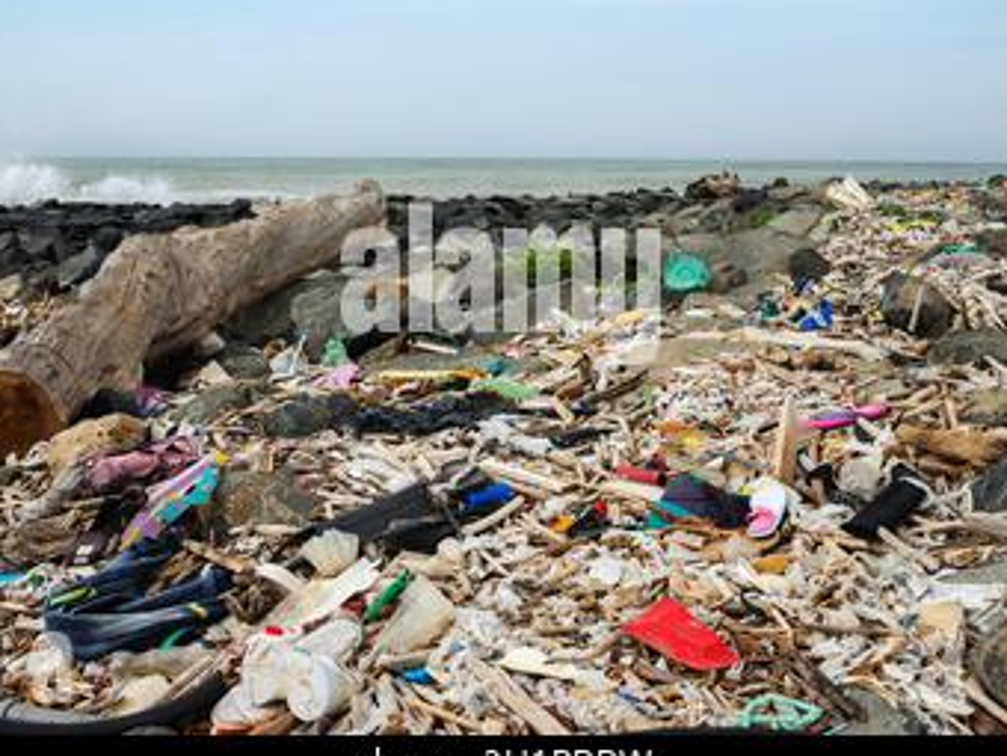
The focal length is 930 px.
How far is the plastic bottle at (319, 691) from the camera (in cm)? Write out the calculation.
Opposite edges: (318, 653), (318, 721)
True size ≈ 24.4 cm
Apparent size = 721 − 653 = 68 px
Distance = focal length × true size ÷ apparent size = 930 × 24.4 ÷ 68 = 333.7 cm
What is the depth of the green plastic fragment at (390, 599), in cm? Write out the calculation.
Opposite edges: (410, 573), (363, 621)
True size ≈ 28.3 cm
Apparent size = √((410 − 363)² + (621 − 573)²) = 67 px
Distance = focal length × true size ÷ apparent size = 930 × 28.3 ÷ 67 = 392.8 cm
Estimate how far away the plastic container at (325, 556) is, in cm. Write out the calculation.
Opposite edges: (297, 553), (360, 553)
True size ≈ 29.0 cm
Apparent size = 360 − 297 = 63 px
Distance = focal length × true size ÷ apparent size = 930 × 29.0 ÷ 63 = 428.1 cm
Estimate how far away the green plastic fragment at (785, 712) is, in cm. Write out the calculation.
Opposite edges: (741, 708), (823, 718)
True size ≈ 28.4 cm
Apparent size = √((823 − 741)² + (718 − 708)²) = 83 px
Distance = focal length × true size ÷ apparent size = 930 × 28.4 ÷ 83 = 318.2 cm
